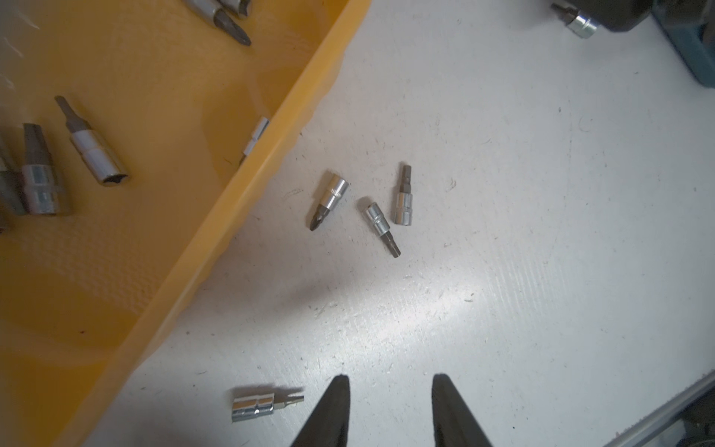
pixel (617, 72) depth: 19.0 cm
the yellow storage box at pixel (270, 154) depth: 8.1 cm
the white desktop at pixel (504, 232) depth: 17.8 cm
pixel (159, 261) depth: 13.1 cm
